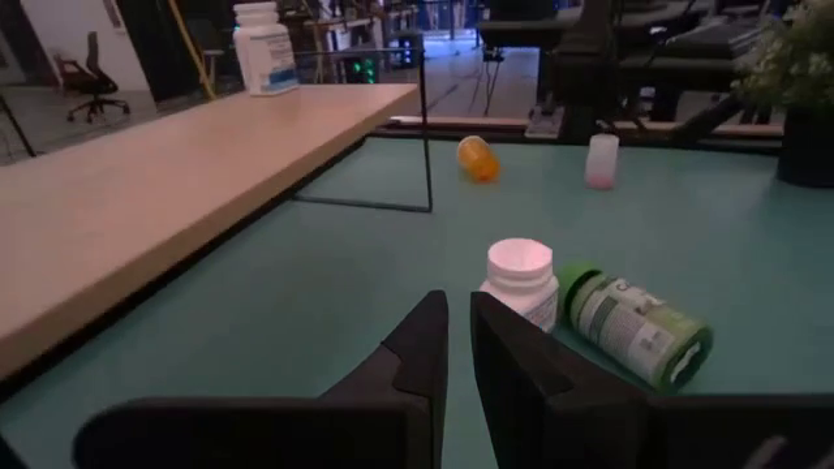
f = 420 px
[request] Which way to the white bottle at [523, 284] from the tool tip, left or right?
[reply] right
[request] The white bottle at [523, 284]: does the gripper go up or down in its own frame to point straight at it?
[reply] down
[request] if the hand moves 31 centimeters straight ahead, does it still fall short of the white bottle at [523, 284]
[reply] no
